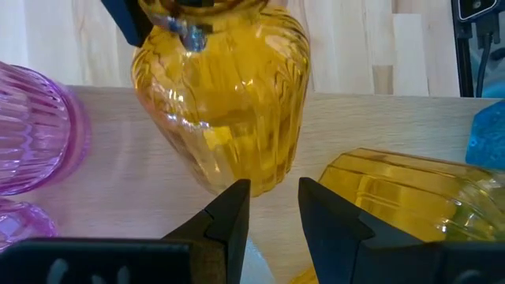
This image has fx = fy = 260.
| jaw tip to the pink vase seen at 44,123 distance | 10.4 centimeters |
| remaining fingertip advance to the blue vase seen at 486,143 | 6.6 centimeters |
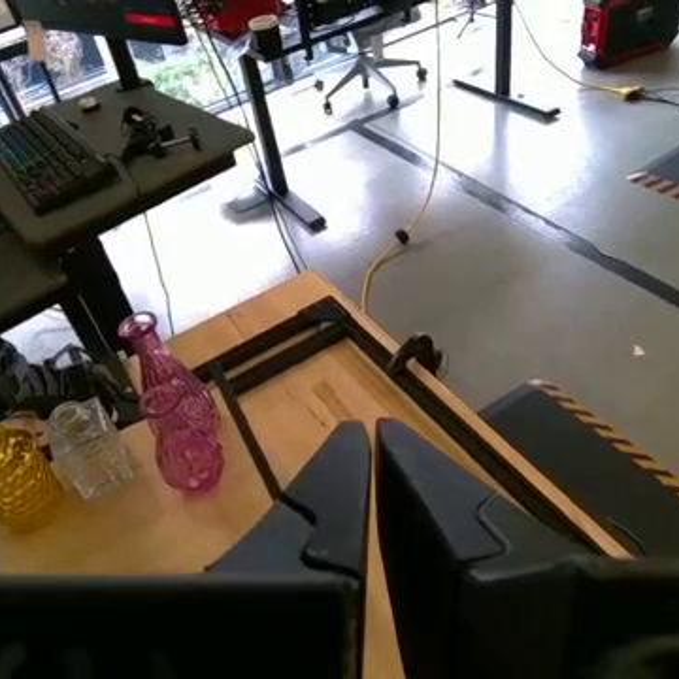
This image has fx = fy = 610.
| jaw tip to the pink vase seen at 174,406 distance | 41.3 centimeters |
